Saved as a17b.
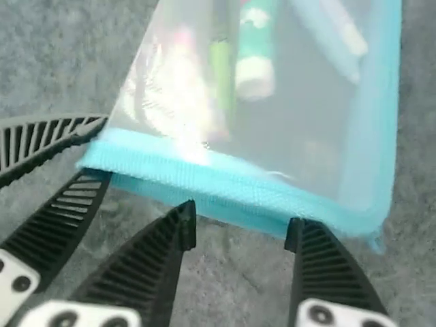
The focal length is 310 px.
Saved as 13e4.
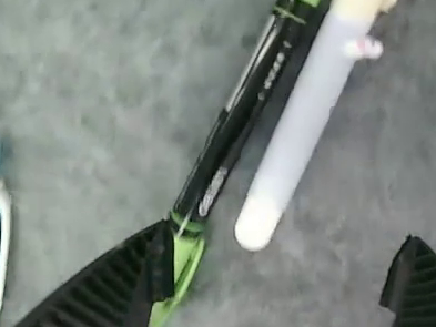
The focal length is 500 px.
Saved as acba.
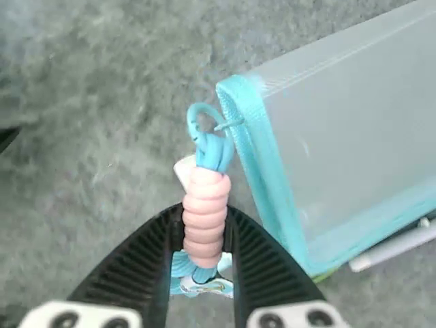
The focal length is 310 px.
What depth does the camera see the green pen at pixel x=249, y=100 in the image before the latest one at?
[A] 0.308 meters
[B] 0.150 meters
[B] 0.150 meters
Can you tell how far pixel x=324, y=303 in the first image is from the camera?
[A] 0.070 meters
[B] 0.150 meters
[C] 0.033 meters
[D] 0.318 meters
[A] 0.070 meters
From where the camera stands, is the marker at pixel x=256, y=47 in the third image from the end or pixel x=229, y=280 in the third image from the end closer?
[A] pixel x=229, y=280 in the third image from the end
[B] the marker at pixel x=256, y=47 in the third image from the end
[B] the marker at pixel x=256, y=47 in the third image from the end
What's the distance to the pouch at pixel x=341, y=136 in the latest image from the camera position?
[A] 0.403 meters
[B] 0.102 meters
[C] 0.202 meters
[C] 0.202 meters
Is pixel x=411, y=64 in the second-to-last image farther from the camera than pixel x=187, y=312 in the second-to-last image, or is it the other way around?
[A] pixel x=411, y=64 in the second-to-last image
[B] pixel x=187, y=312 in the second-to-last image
[B] pixel x=187, y=312 in the second-to-last image
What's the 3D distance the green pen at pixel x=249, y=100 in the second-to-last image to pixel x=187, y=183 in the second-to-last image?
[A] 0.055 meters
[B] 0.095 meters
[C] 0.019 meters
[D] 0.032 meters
[D] 0.032 meters
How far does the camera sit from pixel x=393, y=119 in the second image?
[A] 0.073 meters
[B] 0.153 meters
[B] 0.153 meters
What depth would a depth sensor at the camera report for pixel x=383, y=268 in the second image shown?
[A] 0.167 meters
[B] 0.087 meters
[A] 0.167 meters
